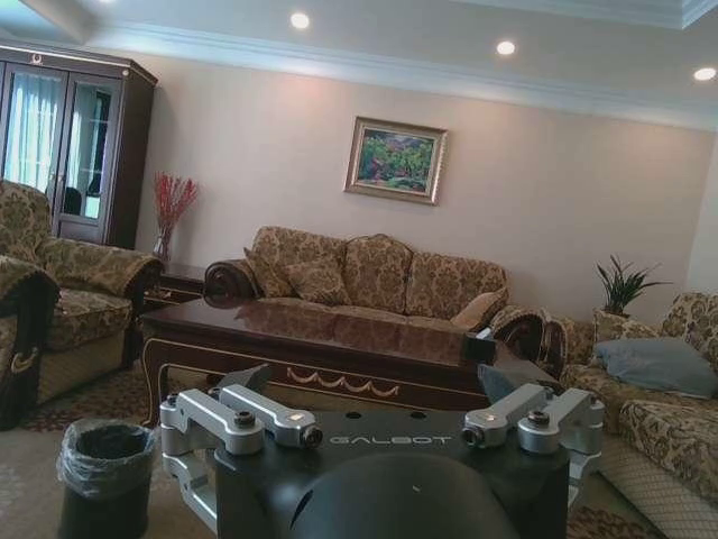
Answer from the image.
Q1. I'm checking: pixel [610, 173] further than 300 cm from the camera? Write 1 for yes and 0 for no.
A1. 1

